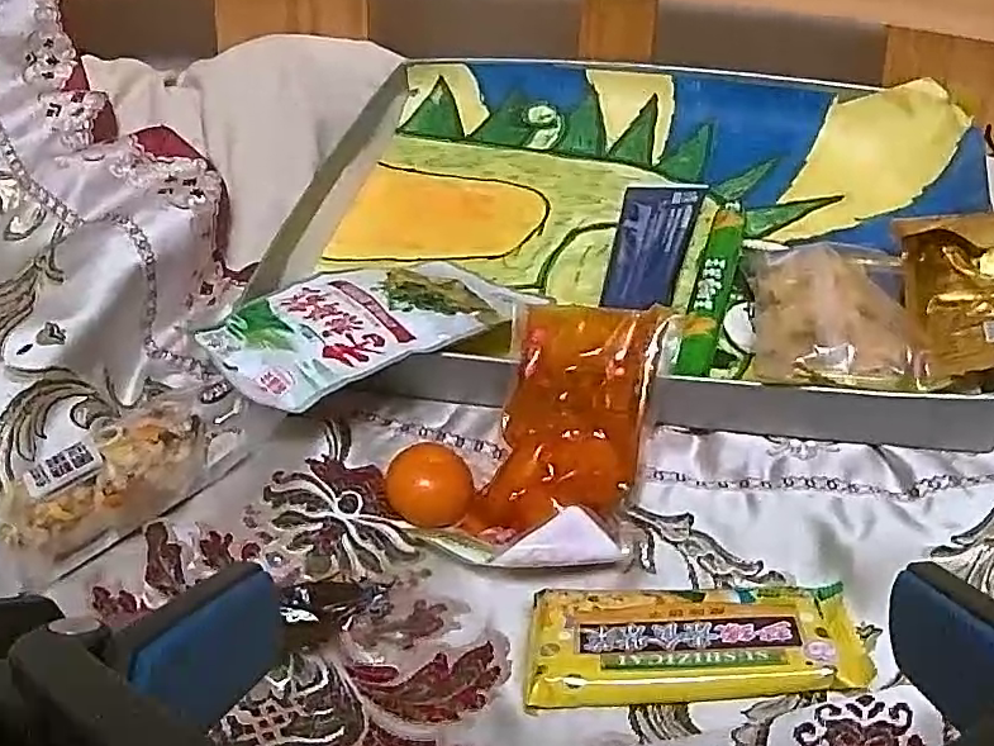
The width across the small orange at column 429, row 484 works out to 3.4 cm.
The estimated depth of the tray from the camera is 36.7 cm.
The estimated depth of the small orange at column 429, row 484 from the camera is 34.9 cm.
